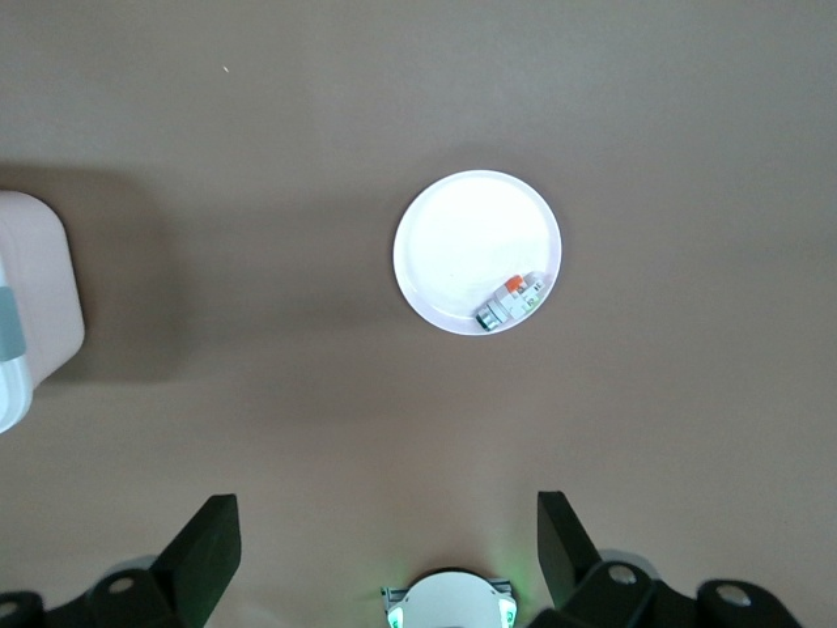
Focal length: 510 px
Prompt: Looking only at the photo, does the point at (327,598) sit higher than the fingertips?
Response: no

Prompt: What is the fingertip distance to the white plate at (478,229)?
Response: around 0.435 meters

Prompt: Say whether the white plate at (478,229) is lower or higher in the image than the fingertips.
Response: higher

